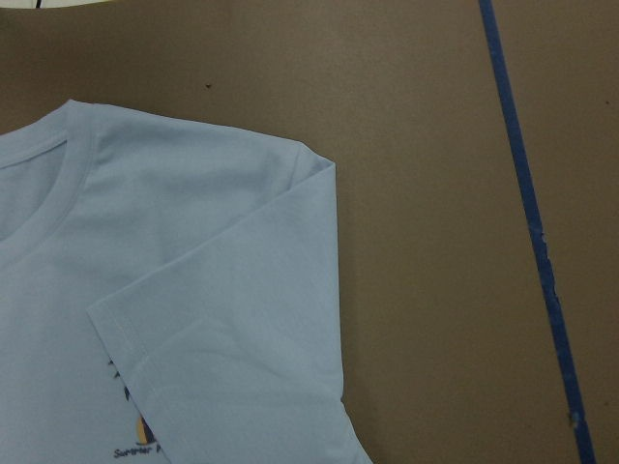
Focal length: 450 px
depth reading for pixel 172,254: 30.6 cm
pixel 69,115 depth: 31.7 cm
pixel 288,110 depth from viewpoint: 32.6 cm
